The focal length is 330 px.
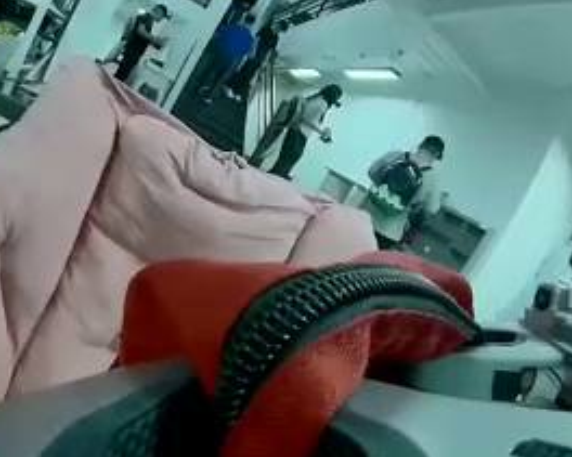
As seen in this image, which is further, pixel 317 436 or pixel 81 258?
pixel 81 258

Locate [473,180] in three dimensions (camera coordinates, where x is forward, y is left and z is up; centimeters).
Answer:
(328.1, -195.7, 45.9)

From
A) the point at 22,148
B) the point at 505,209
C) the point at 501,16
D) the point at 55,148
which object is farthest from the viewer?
the point at 505,209

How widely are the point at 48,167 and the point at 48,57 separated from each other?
224.5cm

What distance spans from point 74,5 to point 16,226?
93.19 inches

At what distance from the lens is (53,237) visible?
356 millimetres

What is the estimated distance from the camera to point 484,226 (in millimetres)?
2995

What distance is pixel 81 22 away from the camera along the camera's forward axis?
173.4 cm

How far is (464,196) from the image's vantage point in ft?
10.835

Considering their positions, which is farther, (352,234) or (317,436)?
(352,234)

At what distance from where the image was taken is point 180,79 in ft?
12.759

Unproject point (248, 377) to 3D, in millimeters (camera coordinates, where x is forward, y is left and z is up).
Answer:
(82, 9, -39)

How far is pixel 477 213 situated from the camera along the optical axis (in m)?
3.150

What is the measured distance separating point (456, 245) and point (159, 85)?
3952 millimetres

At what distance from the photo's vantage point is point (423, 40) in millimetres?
3082

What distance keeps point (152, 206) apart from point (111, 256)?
0.325 ft

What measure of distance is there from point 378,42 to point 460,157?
6.278 ft

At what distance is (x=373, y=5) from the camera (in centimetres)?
330.7

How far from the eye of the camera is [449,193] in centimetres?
345.9

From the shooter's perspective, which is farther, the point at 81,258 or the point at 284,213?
the point at 284,213

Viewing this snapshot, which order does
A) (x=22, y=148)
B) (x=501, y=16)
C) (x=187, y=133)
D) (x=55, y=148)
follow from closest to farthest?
(x=22, y=148) < (x=55, y=148) < (x=187, y=133) < (x=501, y=16)

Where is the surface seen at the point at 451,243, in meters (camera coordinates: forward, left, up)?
(3.169, -1.624, -0.163)

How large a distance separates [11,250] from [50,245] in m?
0.058
